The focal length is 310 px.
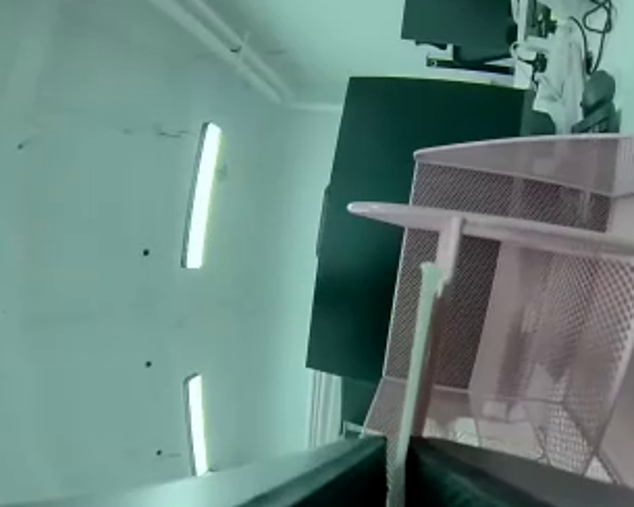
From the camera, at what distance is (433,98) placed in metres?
0.456

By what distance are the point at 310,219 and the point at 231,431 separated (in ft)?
9.281

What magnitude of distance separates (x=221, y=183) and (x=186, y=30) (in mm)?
1464

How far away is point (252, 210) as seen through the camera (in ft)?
11.624

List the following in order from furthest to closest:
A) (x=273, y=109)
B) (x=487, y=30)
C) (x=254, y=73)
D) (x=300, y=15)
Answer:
(x=273, y=109) → (x=254, y=73) → (x=300, y=15) → (x=487, y=30)

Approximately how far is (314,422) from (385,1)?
3.947 metres

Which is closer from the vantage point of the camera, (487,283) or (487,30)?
(487,283)

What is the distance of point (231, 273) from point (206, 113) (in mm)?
1651

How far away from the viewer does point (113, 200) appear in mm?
2314

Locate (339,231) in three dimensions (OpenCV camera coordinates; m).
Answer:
(0.037, -0.037, 0.525)

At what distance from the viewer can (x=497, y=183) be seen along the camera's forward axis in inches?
14.67

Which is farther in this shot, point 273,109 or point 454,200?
point 273,109

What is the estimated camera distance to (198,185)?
2.371m

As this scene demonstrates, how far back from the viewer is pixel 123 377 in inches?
97.55

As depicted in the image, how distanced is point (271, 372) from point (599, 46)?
3.732m

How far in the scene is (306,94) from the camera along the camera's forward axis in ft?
11.680

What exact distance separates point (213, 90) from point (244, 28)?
65.0 cm

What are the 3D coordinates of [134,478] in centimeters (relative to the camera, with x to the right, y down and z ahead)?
(-183.8, 202.7, 246.8)

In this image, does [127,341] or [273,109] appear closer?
[127,341]

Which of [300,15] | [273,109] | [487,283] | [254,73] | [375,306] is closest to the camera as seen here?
[487,283]

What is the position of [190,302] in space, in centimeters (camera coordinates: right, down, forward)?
(-127.6, 47.0, 314.2)

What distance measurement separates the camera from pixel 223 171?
10.393 ft

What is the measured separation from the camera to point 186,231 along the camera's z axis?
239.7cm
